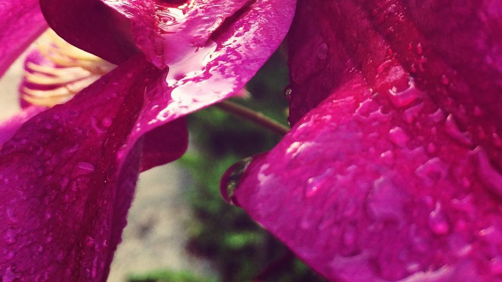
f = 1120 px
Along the camera's viewing axis, the point at 411,270 is 10.2 centimeters out.
Behind the point at 375,122, at a greater camera distance, sits the flower stem at 252,116, by 4.7 centimeters.
Straight-line distance, the wet petal at 142,15 to the flower stem at 252,116: 3.9 centimeters.
Looking through the camera, the wet petal at 142,15 is about 12.5 centimeters away.
